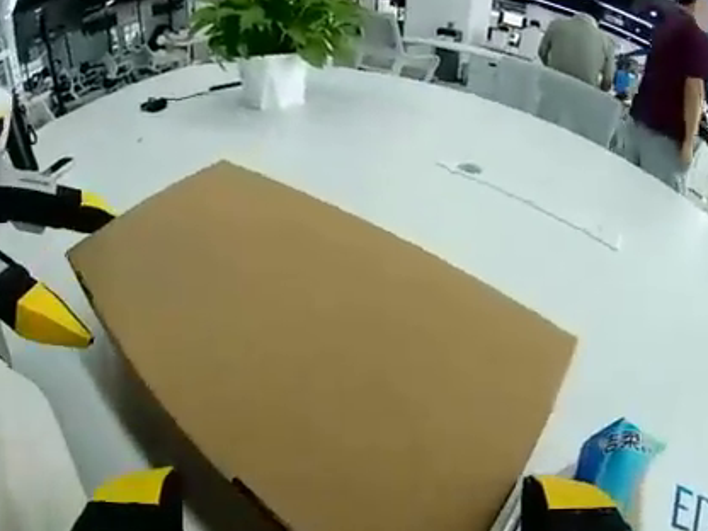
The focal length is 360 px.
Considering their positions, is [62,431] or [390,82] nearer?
[62,431]

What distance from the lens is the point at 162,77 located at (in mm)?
1340

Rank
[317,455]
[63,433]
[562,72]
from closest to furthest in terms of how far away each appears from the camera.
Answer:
[317,455] → [63,433] → [562,72]

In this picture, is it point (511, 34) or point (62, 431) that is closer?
point (62, 431)

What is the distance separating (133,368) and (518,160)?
2.114 feet

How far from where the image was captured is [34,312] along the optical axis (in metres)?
0.131

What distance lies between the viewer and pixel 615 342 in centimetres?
27.9

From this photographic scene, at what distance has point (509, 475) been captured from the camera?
0.108 metres

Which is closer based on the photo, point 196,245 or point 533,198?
point 196,245

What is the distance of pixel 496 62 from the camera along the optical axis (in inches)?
97.63

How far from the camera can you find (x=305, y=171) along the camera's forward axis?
48.3cm

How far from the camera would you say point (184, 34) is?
163.91 inches

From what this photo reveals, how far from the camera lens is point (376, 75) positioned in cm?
107.6

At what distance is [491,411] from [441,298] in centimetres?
6.4

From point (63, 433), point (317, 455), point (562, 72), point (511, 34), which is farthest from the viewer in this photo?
point (511, 34)

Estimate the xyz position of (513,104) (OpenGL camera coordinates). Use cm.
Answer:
(56.1, 59.0, -110.5)

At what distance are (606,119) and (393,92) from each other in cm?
72.0

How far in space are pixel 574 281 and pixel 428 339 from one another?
0.917 feet

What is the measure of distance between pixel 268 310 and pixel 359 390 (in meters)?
0.059

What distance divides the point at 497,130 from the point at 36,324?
0.822 m

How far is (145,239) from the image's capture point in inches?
8.12

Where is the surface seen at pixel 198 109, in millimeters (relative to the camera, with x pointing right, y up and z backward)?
(-372, 399, -772)

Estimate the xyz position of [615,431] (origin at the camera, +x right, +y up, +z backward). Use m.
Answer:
(0.114, -0.065, -0.112)
